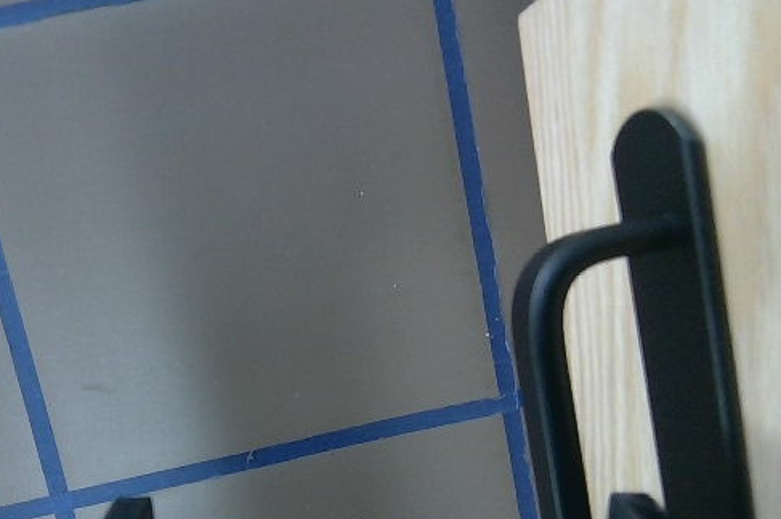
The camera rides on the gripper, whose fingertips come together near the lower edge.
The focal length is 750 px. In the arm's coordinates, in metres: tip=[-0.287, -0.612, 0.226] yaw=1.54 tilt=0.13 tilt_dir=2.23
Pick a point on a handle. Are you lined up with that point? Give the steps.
Handle: at (562, 430)
Spot straight below the gripper: (315, 352)
Gap right in the picture ~ 0.032 m
Gap up in the picture ~ 0.021 m (as if seen from straight overhead; perspective puts the point's pixel below the landing spot)
Picture right, in the arm's axes = (cos(yaw), sin(yaw)) = (cos(1.54), sin(1.54)) = (0.031, 1.000)
Picture up, in the arm's axes = (-sin(yaw), cos(yaw)) = (-1.000, 0.031)
Move = gap right * picture right + gap up * picture up = 0.032 * (0.031, 1.000) + 0.021 * (-1.000, 0.031) = (-0.020, 0.033) m
Goal = tip + move = (-0.287, -0.612) + (-0.020, 0.033) = (-0.307, -0.579) m
Length of the move = sqrt((-0.020)**2 + 0.033**2) = 0.039 m
Lined up (within 0.02 m)? 0.039 >= 0.02, so no
